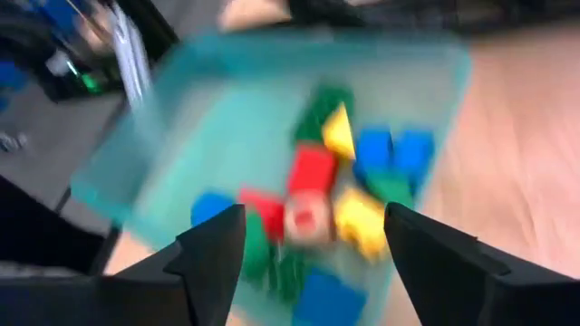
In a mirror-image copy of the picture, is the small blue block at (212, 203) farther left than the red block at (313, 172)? No.
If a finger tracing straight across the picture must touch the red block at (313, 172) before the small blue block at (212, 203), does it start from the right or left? Right.
